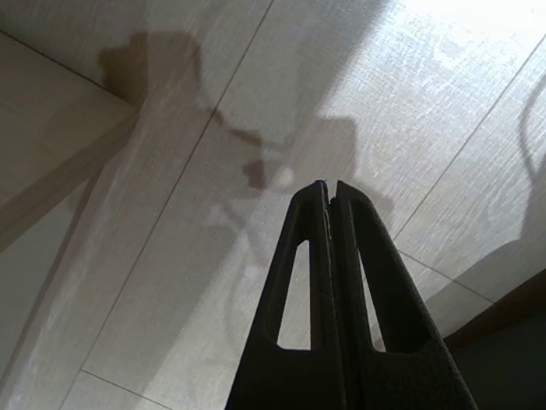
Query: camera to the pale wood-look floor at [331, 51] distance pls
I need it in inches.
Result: 15.9in
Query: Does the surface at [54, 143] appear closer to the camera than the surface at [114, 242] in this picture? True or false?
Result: True
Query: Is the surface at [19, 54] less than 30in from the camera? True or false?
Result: True
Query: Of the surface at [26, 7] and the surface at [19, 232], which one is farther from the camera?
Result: The surface at [26, 7]
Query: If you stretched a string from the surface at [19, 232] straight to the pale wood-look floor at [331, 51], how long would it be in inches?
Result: 10.4in
